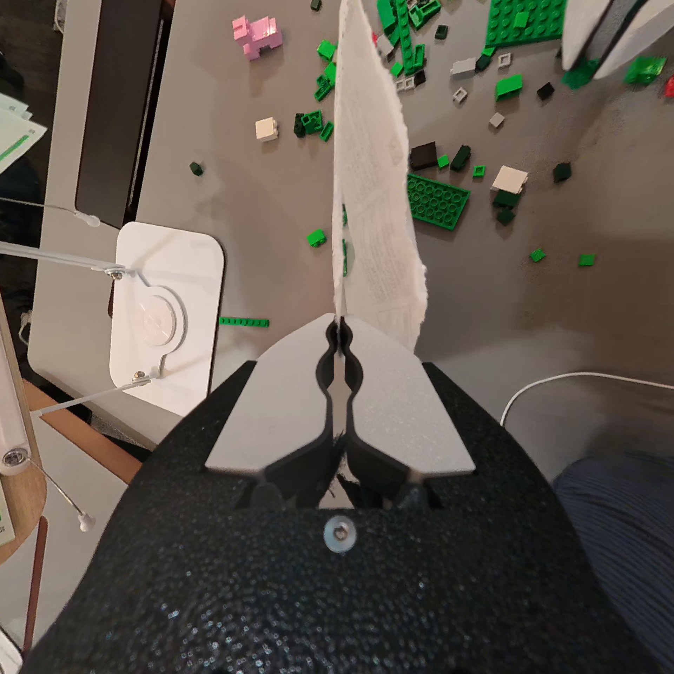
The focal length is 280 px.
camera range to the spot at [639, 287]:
21 centimetres
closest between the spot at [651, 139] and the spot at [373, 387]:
the spot at [373, 387]
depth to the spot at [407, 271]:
12 centimetres
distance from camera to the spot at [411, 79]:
24 centimetres
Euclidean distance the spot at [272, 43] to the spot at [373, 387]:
36 centimetres
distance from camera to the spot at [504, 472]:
6 centimetres
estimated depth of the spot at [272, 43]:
27 centimetres
